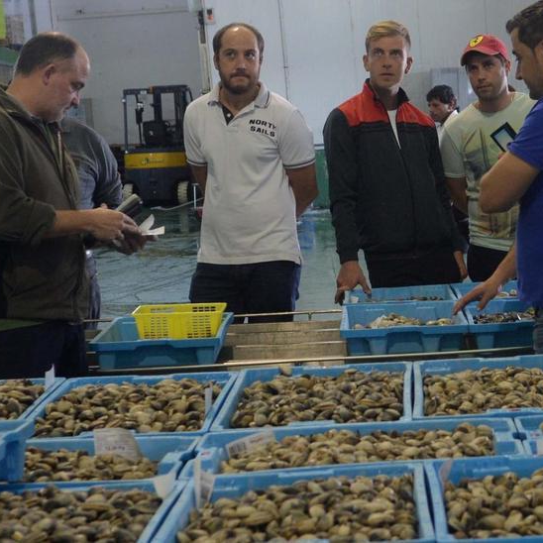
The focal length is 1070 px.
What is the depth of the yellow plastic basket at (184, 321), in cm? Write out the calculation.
Edge pixels: (131, 315), (225, 314)
Real span ≈ 27.4 cm
Span in pixels = √((225 − 131)² + (315 − 314)²) = 94 px
Distance from the camera = focal length × real span / span in pixels = 1070 × 27.4 / 94 = 311.9 cm
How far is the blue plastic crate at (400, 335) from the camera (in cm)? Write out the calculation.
Edge pixels: (339, 330), (467, 326)
Real span ≈ 36.9 cm
Span in pixels = √((467 − 339)² + (330 − 326)²) = 128 px
Distance from the camera = focal length × real span / span in pixels = 1070 × 36.9 / 128 = 308.5 cm
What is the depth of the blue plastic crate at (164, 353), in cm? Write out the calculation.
Edge pixels: (89, 344), (226, 338)
Real span ≈ 38.8 cm
Span in pixels = √((226 − 89)² + (344 − 338)²) = 137 px
Distance from the camera = focal length × real span / span in pixels = 1070 × 38.8 / 137 = 303.0 cm
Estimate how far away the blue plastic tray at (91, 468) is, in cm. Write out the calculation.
Edge pixels: (24, 462), (190, 456)
Real span ≈ 33.3 cm
Span in pixels = √((190 − 24)² + (462 − 456)²) = 166 px
Distance from the camera = focal length × real span / span in pixels = 1070 × 33.3 / 166 = 214.6 cm
